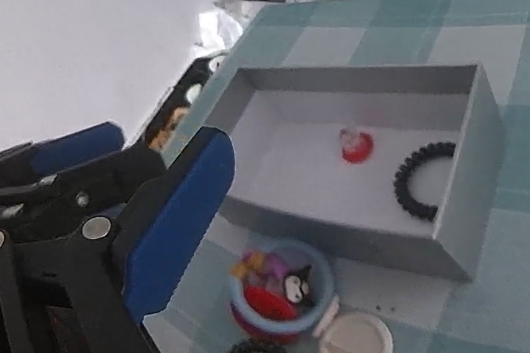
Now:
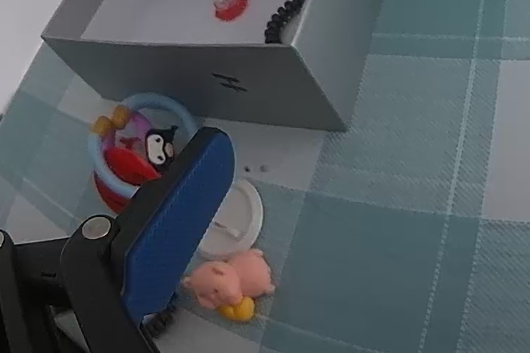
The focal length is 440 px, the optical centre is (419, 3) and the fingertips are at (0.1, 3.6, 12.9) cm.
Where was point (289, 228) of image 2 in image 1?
out of view
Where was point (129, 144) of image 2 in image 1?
[265, 280]
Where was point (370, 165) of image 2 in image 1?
[490, 312]
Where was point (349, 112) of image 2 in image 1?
[474, 266]
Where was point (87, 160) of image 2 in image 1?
[224, 290]
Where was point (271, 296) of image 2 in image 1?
out of view
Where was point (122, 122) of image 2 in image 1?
[261, 266]
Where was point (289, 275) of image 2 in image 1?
out of view
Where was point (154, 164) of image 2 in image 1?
[291, 302]
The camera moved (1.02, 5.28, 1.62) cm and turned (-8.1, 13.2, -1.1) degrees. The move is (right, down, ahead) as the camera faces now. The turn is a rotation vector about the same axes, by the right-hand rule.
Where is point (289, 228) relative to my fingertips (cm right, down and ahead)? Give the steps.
Match in image 1: out of view, so can't triangulate
Depth by eye ≈ 15.9 cm
Right of the camera ≈ -5.4 cm
Down from the camera ≈ 9.3 cm
From the fingertips = (right, down, depth) - fingertips = (-5.4, 9.3, 15.9) - (0.1, 3.6, 12.9) = (-5.5, 5.7, 3.0) cm
Is that point where the fingertips would close? no
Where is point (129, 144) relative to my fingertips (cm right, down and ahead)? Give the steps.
Match in image 1: (265, 280)
Lens distortion: too large to triangulate
Depth by eye ≈ 16.4 cm
Right of the camera ≈ -13.4 cm
Down from the camera ≈ 6.5 cm
From the fingertips = (right, down, depth) - fingertips = (-13.4, 6.5, 16.4) - (0.1, 3.6, 12.9) = (-13.5, 2.9, 3.5) cm
Is that point where the fingertips would close? no
